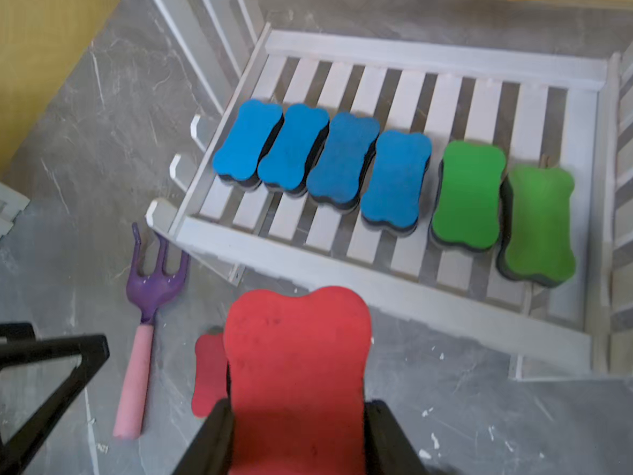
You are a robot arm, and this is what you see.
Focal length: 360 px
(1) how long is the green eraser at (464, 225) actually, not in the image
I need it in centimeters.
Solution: Approximately 7.1 cm.
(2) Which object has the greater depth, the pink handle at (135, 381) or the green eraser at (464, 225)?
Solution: The pink handle.
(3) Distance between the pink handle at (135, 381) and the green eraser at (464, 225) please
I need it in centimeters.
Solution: Approximately 34.1 cm.
